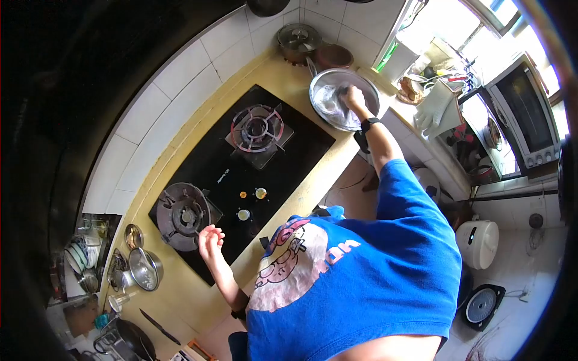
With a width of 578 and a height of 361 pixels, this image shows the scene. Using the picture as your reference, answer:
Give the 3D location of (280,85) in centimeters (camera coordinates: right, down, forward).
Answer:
(-5.2, -42.3, 73.8)

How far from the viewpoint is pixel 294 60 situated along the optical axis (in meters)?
0.736

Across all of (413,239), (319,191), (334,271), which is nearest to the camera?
(413,239)

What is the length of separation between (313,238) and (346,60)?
2.350 ft

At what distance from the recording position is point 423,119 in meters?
0.711

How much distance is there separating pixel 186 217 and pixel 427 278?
2.278ft

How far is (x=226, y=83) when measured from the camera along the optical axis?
0.668m

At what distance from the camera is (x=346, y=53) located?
0.627 metres

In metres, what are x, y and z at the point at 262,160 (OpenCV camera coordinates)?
(-0.108, -0.075, 0.678)

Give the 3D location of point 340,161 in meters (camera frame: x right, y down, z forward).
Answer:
(0.179, -0.075, 0.664)

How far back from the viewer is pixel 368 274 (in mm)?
191

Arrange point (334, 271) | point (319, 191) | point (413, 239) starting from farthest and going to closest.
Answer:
point (319, 191)
point (334, 271)
point (413, 239)

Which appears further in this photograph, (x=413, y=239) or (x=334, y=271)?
(x=334, y=271)

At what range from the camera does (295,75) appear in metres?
0.751

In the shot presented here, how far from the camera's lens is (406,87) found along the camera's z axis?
2.589 ft

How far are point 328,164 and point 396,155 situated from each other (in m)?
0.329

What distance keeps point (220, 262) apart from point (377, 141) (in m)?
0.450

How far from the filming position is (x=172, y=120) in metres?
0.568

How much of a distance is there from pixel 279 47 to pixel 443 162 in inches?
41.67

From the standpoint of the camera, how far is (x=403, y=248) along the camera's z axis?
0.188 meters

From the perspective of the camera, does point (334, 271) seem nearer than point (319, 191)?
Yes

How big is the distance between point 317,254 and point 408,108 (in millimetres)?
951
